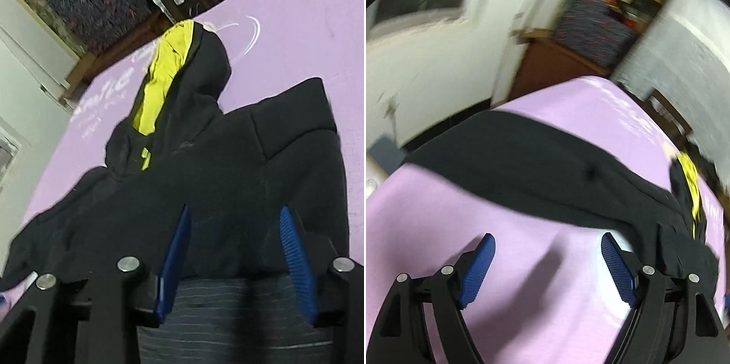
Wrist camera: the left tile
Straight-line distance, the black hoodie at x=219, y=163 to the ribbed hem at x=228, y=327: 13.0 cm.
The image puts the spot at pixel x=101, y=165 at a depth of 43.0 cm.
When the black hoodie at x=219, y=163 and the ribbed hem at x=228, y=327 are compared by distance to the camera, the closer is the ribbed hem.
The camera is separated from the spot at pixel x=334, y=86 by 21.0 cm.
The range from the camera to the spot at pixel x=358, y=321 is 5.2 cm.
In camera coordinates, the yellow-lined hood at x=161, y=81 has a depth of 36.7 cm.
